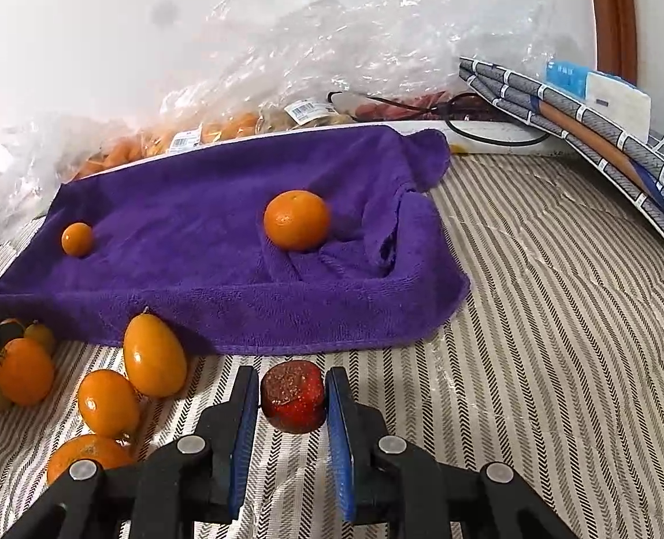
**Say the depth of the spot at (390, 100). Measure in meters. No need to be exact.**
About 0.34 m.

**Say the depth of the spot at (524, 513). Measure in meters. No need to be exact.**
About 0.05 m.

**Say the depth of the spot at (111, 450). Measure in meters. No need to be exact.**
About 0.11 m.

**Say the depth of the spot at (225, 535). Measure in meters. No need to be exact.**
About 0.10 m.

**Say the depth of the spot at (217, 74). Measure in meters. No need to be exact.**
About 0.41 m.

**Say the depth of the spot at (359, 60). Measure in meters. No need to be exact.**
About 0.38 m.

